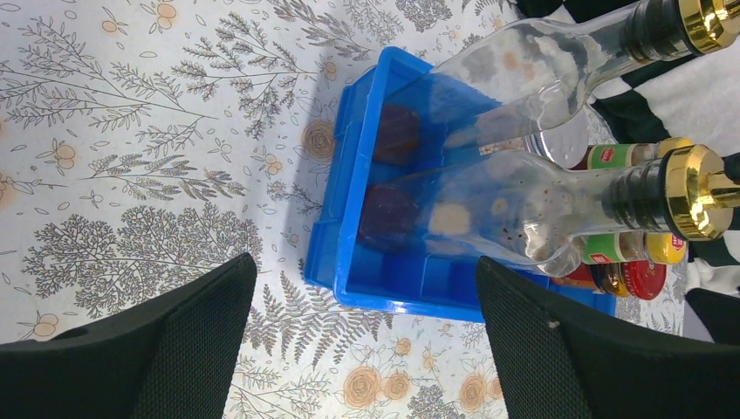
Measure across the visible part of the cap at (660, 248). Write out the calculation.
Physical size ≈ 2.9 cm
Opposite edges: (646, 248), (686, 248)
Size in pixels = 686 - 646 = 40 px
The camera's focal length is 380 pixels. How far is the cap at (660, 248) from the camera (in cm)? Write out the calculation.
Depth = focal length × physical size / size in pixels = 380 × 2.9 / 40 = 27.6 cm
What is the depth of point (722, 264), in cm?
65.7
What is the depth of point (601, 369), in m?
0.07
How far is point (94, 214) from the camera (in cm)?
26.5
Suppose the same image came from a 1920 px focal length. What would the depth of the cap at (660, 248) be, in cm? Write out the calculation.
Depth = focal length × physical size / size in pixels = 1920 × 2.9 / 40 = 139.2 cm
